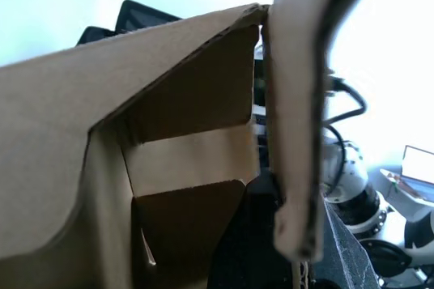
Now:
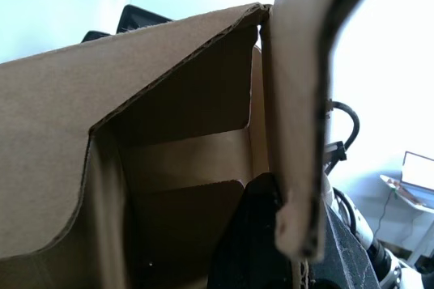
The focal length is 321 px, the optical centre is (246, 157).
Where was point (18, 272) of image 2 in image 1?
on the gripper
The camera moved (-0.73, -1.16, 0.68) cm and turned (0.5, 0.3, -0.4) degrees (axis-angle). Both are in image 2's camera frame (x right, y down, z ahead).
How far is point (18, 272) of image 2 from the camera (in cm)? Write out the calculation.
In image 1: it moves with the camera, so can't triangulate
Depth by eye ≈ 7.5 cm
